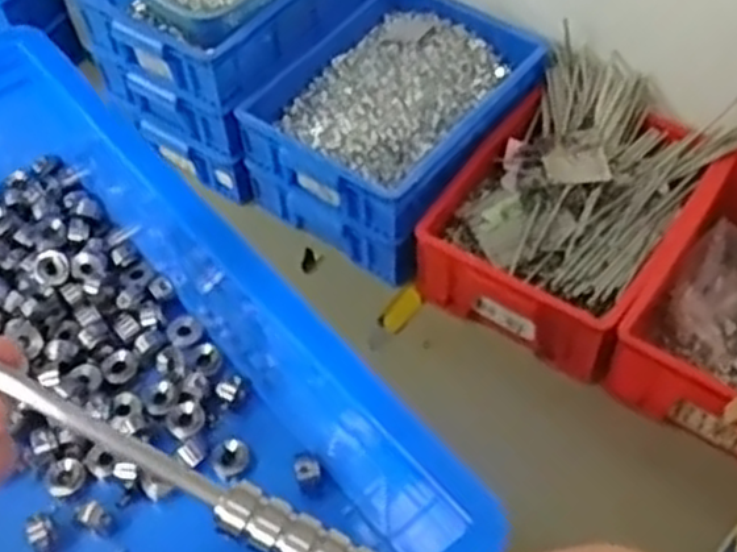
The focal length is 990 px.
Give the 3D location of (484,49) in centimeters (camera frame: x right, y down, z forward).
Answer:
(19.6, -38.1, 166.8)

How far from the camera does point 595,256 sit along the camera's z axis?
1.387 m

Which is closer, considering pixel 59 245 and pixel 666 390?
pixel 59 245

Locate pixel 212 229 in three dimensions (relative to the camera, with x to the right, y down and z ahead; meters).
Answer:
(-0.073, -0.022, 0.460)

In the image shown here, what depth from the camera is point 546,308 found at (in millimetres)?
1347

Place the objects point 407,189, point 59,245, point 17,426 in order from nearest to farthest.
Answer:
point 17,426 → point 59,245 → point 407,189

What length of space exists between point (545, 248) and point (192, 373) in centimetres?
95.2

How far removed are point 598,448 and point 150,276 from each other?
0.990 m

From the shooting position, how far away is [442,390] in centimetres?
149.8

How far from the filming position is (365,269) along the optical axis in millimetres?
1562

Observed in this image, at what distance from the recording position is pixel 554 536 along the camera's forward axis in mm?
1458

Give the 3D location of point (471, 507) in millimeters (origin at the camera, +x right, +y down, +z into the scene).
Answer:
(39, 87, 370)

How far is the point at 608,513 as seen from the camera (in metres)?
1.432

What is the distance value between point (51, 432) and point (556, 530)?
3.600 feet

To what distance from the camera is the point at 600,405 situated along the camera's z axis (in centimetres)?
137.6

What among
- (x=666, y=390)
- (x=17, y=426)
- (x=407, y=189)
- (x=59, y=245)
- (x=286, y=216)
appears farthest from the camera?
(x=286, y=216)

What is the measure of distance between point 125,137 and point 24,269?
113mm

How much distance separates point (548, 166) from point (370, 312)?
1.163ft

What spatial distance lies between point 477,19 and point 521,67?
12.2 centimetres

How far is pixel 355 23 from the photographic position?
1695 mm

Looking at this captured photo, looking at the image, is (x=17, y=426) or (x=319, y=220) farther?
(x=319, y=220)

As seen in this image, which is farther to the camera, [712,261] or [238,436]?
[712,261]

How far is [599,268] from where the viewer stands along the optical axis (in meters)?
1.375
